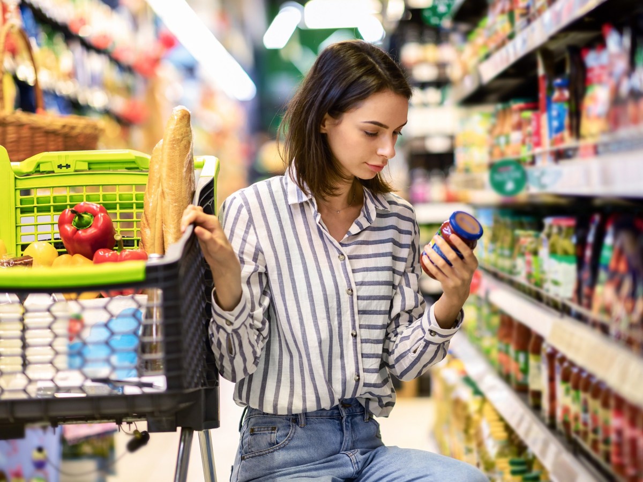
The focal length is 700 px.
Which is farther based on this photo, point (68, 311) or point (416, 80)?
point (416, 80)

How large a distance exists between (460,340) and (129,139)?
13.2 feet

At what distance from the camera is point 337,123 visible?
5.35ft

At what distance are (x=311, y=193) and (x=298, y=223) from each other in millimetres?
77

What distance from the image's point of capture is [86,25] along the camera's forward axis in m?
4.99

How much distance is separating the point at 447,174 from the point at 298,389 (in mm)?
4442

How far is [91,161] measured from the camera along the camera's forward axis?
68.4 inches

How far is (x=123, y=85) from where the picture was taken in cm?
618

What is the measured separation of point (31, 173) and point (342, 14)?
11483 millimetres

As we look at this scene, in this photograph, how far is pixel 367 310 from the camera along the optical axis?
1632mm

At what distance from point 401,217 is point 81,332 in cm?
88

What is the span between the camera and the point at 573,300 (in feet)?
6.20

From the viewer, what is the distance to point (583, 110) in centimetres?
191

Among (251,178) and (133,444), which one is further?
(251,178)

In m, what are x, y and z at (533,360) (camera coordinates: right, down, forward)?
(0.73, 0.41, 2.40)

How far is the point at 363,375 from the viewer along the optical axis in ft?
5.21

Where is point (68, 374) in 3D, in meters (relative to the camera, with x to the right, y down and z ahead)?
(-0.43, 0.23, 1.19)

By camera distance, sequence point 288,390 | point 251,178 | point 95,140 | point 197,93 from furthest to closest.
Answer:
point 251,178, point 197,93, point 95,140, point 288,390

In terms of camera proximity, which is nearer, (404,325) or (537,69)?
(404,325)

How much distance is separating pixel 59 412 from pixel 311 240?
69cm

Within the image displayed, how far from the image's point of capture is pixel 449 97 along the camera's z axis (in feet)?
12.8

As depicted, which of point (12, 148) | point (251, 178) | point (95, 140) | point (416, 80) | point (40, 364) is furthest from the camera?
point (251, 178)

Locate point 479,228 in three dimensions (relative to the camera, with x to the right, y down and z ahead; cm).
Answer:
(35, -3, 153)
